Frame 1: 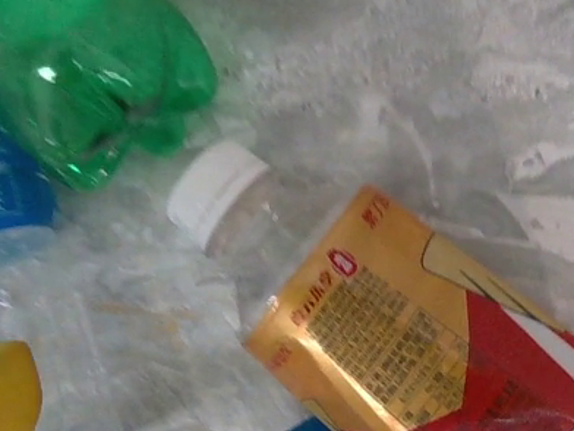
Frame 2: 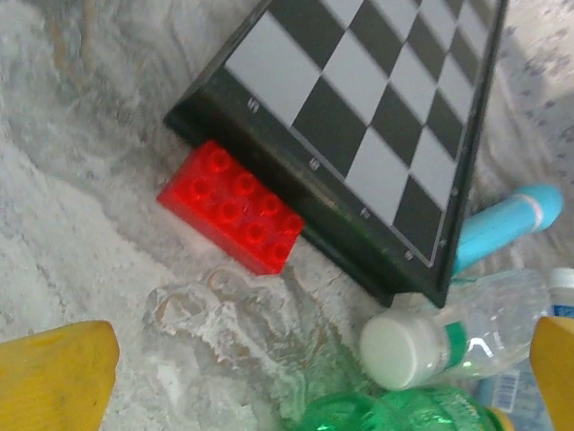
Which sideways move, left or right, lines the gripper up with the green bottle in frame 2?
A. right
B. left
A

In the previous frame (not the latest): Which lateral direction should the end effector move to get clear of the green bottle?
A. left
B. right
B

